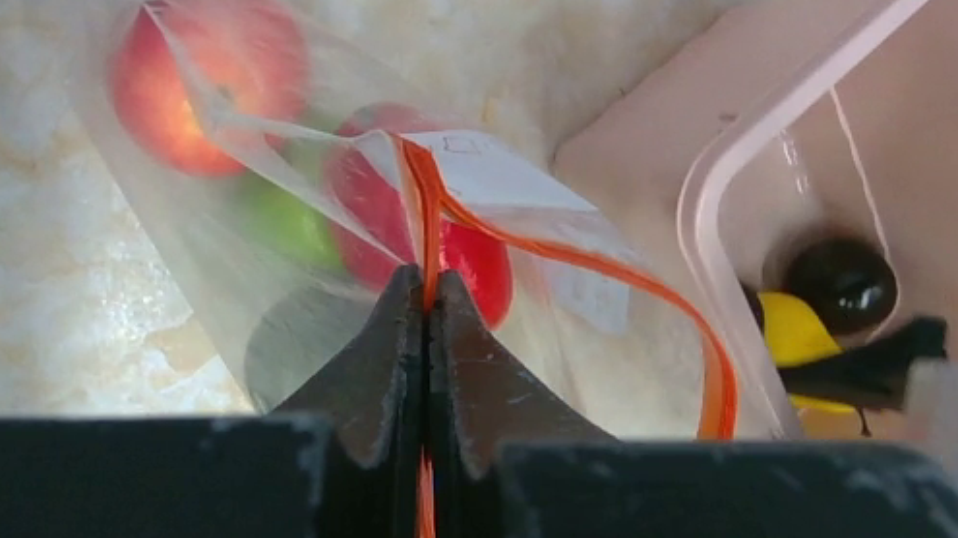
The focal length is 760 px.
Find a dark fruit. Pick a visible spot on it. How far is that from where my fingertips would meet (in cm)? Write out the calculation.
Where the fingertips would meet: at (430, 290), depth ≈ 14.9 cm
Dark fruit: at (844, 279), depth ≈ 46.2 cm
Forward = object depth − fingertip depth = 46.2 − 14.9 = 31.3 cm
Right of the fingertips ≈ 25.7 cm
Down from the fingertips ≈ 3.4 cm
Distance = √(forward² + right² + down²) = √(31.3² + 25.7² + 3.4²) = 40.6 cm
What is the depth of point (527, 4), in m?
0.41
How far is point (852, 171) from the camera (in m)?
0.48
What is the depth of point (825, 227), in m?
0.52
